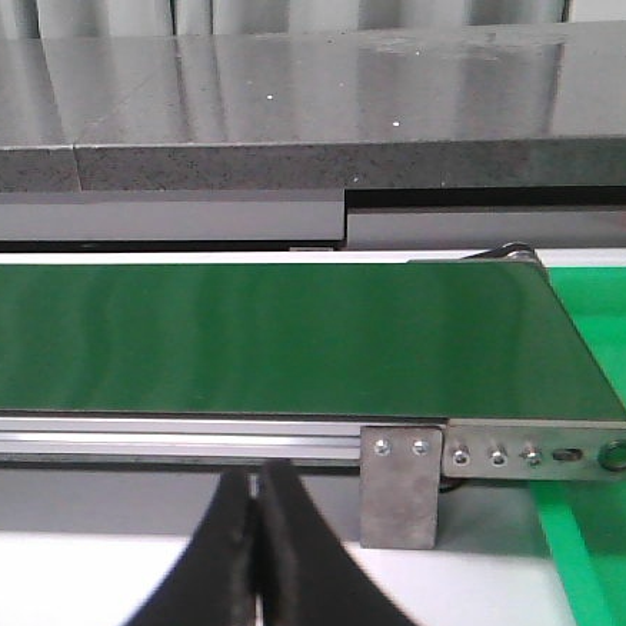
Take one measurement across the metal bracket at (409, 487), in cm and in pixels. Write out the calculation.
Physical size: about 3.3 cm
Edge pixels: (360, 487), (438, 487)
Size in pixels = 438 - 360 = 78 px
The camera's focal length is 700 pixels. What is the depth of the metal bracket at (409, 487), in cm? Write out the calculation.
Depth = focal length * physical size / size in pixels = 700 * 3.3 / 78 = 29.6 cm
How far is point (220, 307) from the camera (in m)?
0.384
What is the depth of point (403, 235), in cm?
60.3
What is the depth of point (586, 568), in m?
0.271
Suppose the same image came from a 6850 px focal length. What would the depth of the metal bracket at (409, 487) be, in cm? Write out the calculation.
Depth = focal length * physical size / size in pixels = 6850 * 3.3 / 78 = 289.8 cm
